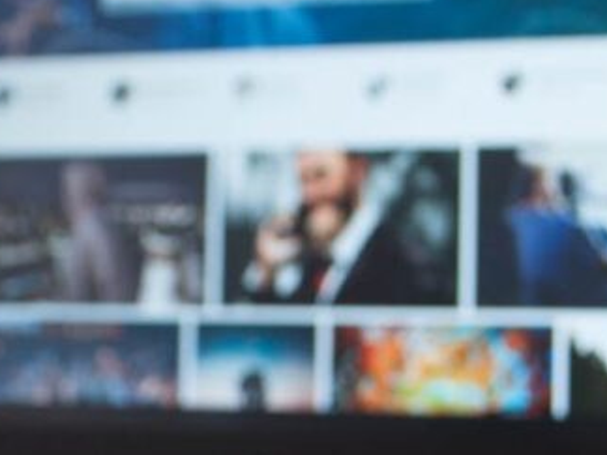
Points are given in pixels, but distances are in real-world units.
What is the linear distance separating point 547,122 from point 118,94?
7.7 inches

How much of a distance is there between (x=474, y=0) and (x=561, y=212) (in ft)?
0.34

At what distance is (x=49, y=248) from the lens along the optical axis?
860mm

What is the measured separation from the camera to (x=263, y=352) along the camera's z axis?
0.83m

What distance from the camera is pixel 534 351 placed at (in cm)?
81

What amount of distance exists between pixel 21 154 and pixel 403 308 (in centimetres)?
19

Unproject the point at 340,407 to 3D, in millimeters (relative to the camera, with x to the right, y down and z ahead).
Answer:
(16, 79, 821)

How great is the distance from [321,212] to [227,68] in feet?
0.27

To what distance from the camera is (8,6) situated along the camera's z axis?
878 millimetres

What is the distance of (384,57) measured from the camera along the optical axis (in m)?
0.84

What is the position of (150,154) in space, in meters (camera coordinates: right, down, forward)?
(-0.07, -0.03, 0.85)

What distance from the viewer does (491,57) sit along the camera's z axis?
83 cm

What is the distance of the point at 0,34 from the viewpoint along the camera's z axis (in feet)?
2.87

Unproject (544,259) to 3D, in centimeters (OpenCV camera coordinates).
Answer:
(10, 1, 81)

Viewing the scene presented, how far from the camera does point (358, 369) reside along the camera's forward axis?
82cm

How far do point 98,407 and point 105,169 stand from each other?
4.3 inches

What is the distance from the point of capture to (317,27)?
85cm

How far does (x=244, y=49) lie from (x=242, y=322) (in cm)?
13
